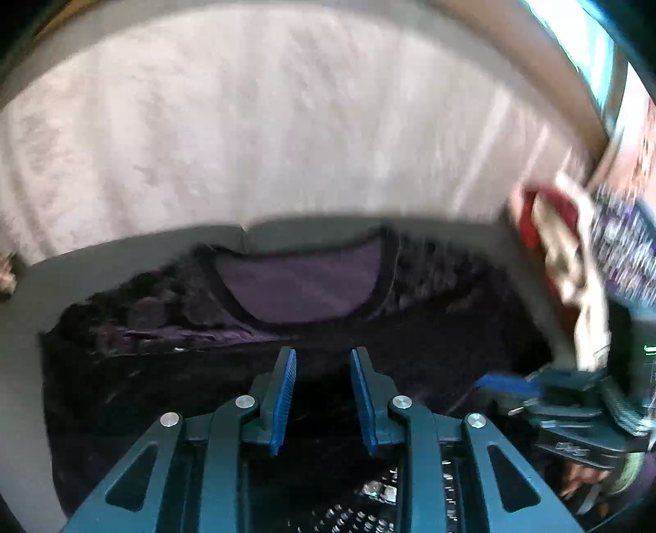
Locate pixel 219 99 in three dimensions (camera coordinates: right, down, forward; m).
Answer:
(-0.104, -0.181, 0.184)

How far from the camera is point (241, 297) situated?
267 mm

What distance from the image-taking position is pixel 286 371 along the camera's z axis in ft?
0.325

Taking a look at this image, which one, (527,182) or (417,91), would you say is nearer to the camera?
(417,91)

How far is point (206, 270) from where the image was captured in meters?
0.280

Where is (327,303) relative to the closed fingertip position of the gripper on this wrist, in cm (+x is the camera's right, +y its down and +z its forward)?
(0.3, -1.3, 14.6)

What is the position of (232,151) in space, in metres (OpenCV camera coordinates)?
(-0.102, -0.146, 0.238)

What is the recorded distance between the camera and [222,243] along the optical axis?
0.314 metres

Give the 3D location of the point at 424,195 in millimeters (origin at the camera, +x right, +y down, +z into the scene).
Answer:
(153, -134, 351)

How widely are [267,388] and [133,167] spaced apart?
0.285 m

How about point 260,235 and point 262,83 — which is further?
point 260,235

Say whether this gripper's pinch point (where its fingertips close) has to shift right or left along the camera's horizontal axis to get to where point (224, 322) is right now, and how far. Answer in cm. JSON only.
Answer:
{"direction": "left", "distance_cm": 10.2}

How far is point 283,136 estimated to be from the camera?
24.2 centimetres

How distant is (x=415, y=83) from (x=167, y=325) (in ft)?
1.265

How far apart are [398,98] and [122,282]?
40.9cm

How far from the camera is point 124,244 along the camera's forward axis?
0.286 m

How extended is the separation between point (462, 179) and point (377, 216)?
155mm

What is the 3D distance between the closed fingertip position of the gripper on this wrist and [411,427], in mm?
73

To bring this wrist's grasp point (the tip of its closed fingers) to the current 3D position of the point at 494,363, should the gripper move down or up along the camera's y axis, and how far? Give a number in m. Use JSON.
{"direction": "down", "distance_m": 0.056}

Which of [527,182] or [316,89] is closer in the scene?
[316,89]

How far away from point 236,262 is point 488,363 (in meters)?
0.322

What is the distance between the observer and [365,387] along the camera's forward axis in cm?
8.7

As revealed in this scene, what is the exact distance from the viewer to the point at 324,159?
0.278m

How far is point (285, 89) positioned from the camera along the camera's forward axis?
19.6 cm

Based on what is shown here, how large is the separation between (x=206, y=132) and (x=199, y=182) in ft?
0.211
